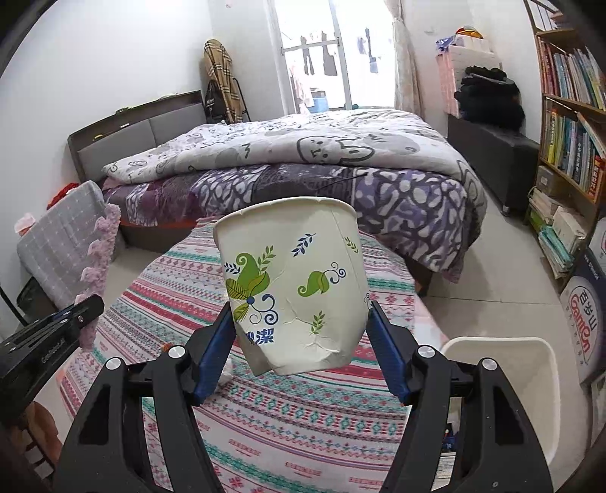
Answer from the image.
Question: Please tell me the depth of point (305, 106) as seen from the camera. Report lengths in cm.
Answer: 233.9 cm

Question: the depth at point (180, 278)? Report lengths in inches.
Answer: 17.5 in

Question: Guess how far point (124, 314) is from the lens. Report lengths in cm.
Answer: 37.7 cm

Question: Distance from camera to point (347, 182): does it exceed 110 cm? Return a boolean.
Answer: false

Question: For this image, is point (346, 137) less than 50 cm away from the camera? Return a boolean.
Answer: false

